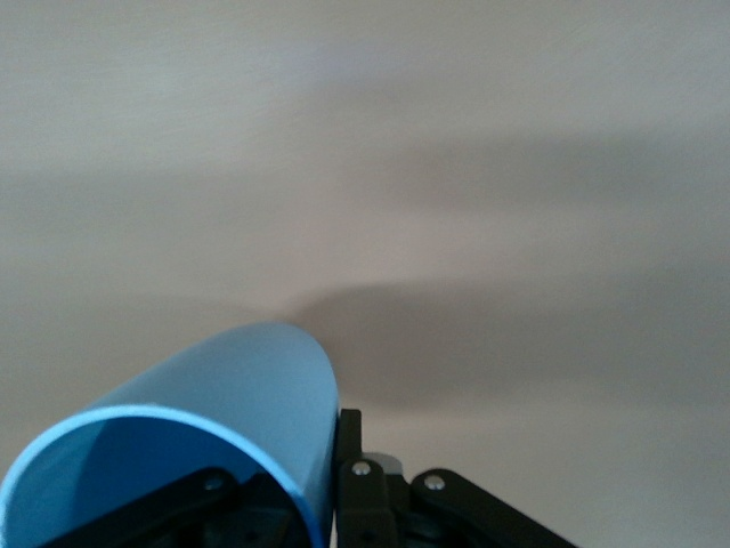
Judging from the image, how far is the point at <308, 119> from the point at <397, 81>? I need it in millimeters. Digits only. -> 41
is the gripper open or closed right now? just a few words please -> closed on the rim of something
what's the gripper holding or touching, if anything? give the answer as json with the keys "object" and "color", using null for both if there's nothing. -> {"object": "cup", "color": "light blue"}
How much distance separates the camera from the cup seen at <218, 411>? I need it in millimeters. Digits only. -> 99
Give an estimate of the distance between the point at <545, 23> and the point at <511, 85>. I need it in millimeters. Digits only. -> 25
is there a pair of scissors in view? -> no, there aren't any scissors in view.
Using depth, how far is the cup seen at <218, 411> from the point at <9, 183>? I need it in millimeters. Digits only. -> 190
